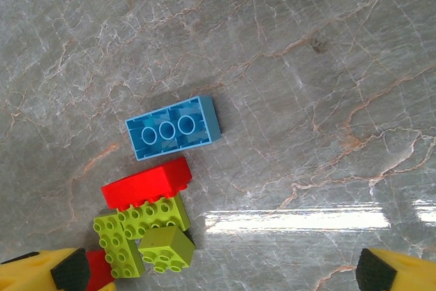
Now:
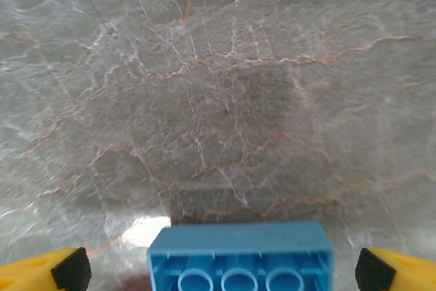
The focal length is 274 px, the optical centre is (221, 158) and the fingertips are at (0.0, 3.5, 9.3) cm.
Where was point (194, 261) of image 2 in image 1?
[146, 122]
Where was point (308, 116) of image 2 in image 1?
[194, 39]
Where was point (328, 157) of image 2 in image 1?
[210, 59]
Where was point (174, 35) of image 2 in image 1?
[129, 19]
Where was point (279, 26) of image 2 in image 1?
out of view
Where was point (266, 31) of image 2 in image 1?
[166, 3]
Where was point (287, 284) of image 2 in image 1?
[188, 125]
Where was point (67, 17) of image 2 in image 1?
[88, 25]
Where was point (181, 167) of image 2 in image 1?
[145, 85]
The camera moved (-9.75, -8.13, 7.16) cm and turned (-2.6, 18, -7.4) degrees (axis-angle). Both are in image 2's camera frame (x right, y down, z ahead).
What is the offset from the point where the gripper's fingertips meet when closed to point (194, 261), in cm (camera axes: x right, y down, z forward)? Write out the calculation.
In image 1: (146, 122)
Lens distortion: small
Corrected for the turn = (146, 122) rotated by (2.6, -18, 7.4) degrees = (48, 86)
Disparity in y = 86 − 261 = -175 px
Pixels from centre = 86 − 158 = -72 px
Depth = (focal length × move down − pixels from centre × move ahead) / disparity = (274 × (-8.13) − (-72) × 7.16) / (-175) = (-2227.62 − (-515.52)) / (-175) = -1712.1 / (-175) = 9.8 cm
Right of the camera = (x − centre x) × depth / focal length = (194 − 221) × 9.8 / 274 = -1.0 cm
Down from the camera = (y − centre y) × depth / focal length = (261 − 158) × 9.8 / 274 = 3.7 cm
From the fingertips = (right, down, depth) − fingertips = (-1.0, 3.7, 9.8) − (0.0, 3.5, 9.3) = (-1.0, 0.2, 0.5) cm
Would closing now pinch that exact spot? yes
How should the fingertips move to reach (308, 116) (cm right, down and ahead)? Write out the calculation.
In image 1: (194, 39)
Lens distortion: small
Corrected for the turn = (194, 39) rotated by (2.6, -18, 7.4) degrees = (119, 5)
Disparity in x = 119 − 308 = -189 px
Pixels from centre = 119 − 221 = -102 px
Depth = (focal length × move right − pixels from centre × move ahead) / disparity = (274 × (-9.75) − (-102) × 7.16) / (-189) = (-2671.5 − (-730.32)) / (-189) = -1941.18 / (-189) = 10.3 cm
Right of the camera = (x − centre x) × depth / focal length = (308 − 221) × 10.3 / 274 = 3.3 cm
Down from the camera = (y − centre y) × depth / focal length = (116 − 158) × 10.3 / 274 = -1.6 cm
From the fingertips = (right, down, depth) − fingertips = (3.3, -1.6, 10.3) − (0.0, 3.5, 9.3) = (3.3, -5.1, 1.0) cm
Would closing now pinch that exact spot? no
